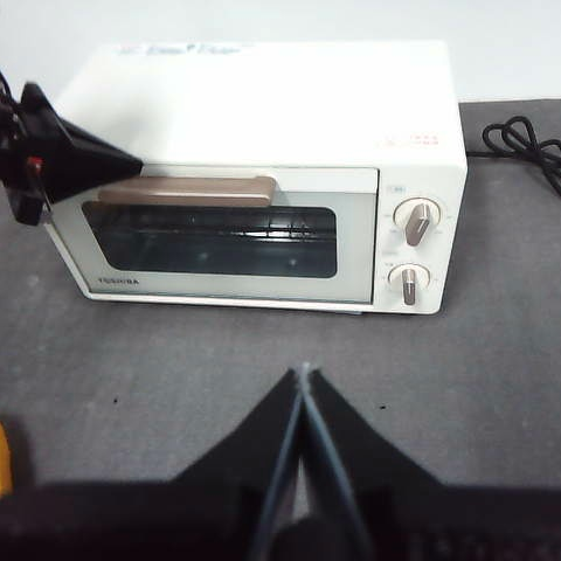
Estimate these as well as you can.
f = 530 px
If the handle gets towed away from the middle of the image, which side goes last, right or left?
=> Right.
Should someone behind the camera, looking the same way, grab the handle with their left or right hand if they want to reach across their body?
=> Right.
